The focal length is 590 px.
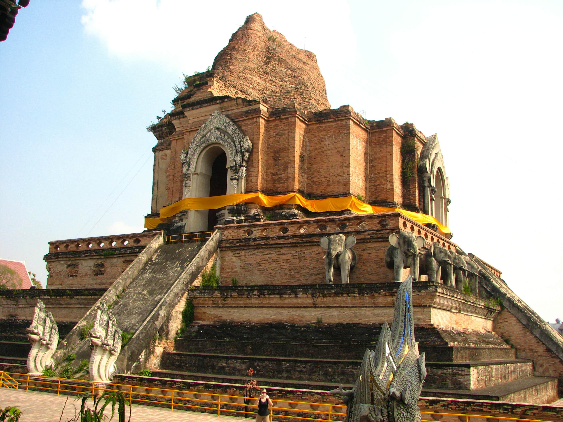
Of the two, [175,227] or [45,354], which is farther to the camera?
[175,227]

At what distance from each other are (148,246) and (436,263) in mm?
8740

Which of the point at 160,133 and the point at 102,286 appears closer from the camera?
the point at 102,286

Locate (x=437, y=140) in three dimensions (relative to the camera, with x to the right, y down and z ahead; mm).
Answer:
(6208, -2797, 23500)

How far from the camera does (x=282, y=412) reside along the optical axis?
35.2 ft

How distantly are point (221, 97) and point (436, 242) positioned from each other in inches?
365

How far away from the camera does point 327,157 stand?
812 inches

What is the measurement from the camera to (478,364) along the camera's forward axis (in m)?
12.0

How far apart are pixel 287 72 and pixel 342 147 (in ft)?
19.1

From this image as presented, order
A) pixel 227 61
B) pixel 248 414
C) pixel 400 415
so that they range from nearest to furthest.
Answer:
pixel 400 415, pixel 248 414, pixel 227 61

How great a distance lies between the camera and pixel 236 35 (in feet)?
84.0

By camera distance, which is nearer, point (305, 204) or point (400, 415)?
point (400, 415)

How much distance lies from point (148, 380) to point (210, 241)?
601cm

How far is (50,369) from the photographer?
1384 cm

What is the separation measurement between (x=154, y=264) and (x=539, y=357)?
11.3 meters

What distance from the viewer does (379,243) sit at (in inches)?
631

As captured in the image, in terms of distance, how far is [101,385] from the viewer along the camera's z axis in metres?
12.4

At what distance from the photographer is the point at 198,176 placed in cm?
2162

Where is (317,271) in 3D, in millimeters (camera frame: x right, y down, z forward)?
(1007, 1677, 16531)

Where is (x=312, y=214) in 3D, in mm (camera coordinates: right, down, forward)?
(1035, 111, 19844)

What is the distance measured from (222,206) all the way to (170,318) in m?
6.05

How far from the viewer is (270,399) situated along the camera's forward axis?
10.6 meters

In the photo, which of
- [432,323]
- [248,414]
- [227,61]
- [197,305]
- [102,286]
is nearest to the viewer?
[248,414]
